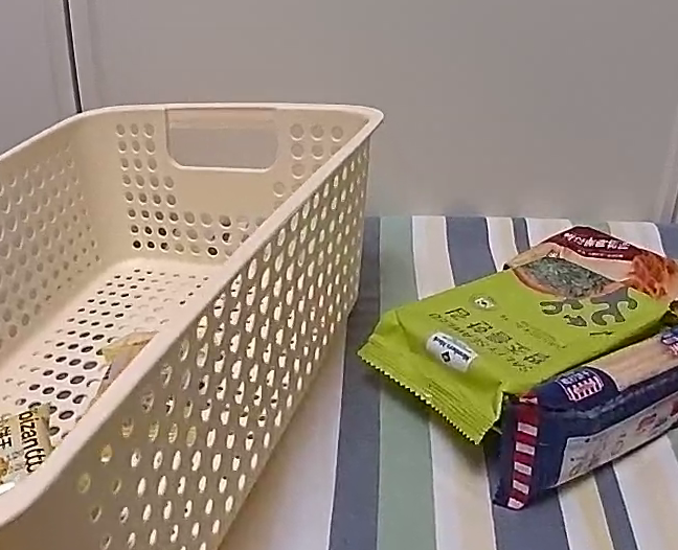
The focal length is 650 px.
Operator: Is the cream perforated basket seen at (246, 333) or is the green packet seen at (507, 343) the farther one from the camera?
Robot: The green packet.
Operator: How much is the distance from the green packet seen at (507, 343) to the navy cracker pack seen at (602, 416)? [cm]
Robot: 5.7 cm.
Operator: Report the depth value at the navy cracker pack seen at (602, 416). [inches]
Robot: 9.0 in.
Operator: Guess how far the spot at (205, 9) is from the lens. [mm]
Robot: 392 mm.
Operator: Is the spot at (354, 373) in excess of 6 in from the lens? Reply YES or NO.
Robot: YES.
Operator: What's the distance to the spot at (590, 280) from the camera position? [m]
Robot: 0.321 m.
